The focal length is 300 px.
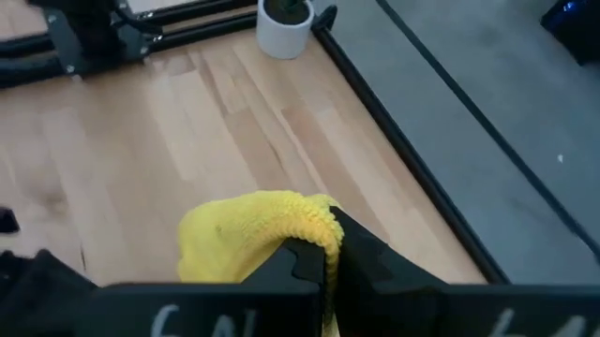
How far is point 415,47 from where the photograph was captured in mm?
1950

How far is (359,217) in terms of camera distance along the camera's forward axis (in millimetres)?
464

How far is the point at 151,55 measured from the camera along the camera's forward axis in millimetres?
517

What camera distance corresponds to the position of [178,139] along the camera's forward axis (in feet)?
1.522

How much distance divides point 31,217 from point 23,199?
2.8 centimetres

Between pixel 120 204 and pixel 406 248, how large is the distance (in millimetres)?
412

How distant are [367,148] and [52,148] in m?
0.472

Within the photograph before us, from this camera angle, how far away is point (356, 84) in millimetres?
557

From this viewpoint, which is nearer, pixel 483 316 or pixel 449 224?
pixel 483 316

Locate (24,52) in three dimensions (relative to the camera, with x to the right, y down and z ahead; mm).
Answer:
(-410, -174, 452)

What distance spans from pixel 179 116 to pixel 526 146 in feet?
6.535

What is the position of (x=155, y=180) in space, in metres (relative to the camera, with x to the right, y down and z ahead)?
(-0.205, 0.016, 0.432)

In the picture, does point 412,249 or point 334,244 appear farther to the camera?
point 412,249

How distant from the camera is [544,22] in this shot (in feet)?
7.423

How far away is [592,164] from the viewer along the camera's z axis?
1790mm

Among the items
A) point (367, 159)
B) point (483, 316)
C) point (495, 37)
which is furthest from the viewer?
point (495, 37)

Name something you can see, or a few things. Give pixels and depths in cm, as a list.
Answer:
- yellow towel (314, 221): 8.6 cm

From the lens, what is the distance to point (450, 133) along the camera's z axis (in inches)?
67.38
